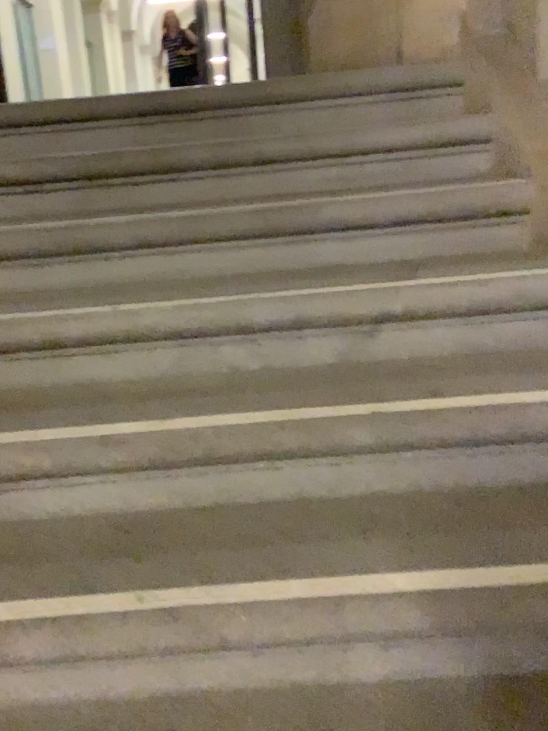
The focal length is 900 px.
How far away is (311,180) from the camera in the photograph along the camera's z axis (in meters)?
2.31

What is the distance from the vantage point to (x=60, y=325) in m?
1.83

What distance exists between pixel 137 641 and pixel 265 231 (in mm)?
1129

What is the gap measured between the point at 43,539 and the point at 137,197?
1047 mm

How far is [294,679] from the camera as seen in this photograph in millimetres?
1303

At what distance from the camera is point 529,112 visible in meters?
2.11

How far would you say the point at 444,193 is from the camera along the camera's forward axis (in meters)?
2.19

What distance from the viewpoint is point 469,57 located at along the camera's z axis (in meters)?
2.41

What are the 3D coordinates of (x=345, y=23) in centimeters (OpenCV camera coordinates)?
(23, -108, 283)

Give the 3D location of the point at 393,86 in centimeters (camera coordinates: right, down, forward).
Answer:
(34, -81, 261)

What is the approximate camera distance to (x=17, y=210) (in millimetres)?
2187

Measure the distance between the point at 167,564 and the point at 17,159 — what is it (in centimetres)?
146

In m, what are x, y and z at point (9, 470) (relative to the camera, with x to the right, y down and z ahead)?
(-0.47, 0.19, 1.58)

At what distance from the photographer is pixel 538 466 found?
1554 mm

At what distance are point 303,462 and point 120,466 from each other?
316 millimetres

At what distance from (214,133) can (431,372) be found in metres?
1.05

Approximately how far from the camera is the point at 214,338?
5.97 ft

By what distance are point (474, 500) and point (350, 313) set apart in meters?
0.47
